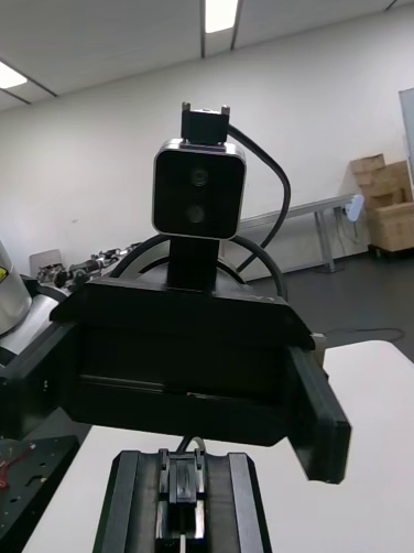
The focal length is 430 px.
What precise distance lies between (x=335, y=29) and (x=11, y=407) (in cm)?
503.1

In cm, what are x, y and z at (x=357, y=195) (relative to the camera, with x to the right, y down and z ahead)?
(149.0, -80.8, 432.0)

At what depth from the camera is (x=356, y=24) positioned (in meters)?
4.241

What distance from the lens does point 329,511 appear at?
0.597 meters

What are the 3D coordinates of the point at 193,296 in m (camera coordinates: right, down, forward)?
(-0.006, 0.009, 0.186)

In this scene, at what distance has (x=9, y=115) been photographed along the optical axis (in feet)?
15.069

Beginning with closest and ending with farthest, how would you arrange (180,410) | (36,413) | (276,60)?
(36,413) → (180,410) → (276,60)

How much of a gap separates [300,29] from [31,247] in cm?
366.2

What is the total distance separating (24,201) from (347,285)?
137.74 inches

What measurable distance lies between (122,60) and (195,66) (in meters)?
0.792

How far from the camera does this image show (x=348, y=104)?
14.255ft

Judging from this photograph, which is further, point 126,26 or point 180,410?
point 126,26

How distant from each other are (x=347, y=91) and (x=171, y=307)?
15.660ft

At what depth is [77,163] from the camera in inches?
181.49

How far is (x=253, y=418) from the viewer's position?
18.6 cm

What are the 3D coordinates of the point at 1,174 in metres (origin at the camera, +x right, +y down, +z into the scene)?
(-2.297, -1.141, 4.684)

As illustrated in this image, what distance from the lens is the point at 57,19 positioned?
3030 mm

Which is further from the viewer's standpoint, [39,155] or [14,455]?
[39,155]

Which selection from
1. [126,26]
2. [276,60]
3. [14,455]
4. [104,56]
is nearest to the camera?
[14,455]

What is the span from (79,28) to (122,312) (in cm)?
374.7

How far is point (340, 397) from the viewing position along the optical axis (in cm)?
87.3

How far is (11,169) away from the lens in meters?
4.668

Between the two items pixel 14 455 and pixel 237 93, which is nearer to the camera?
pixel 14 455
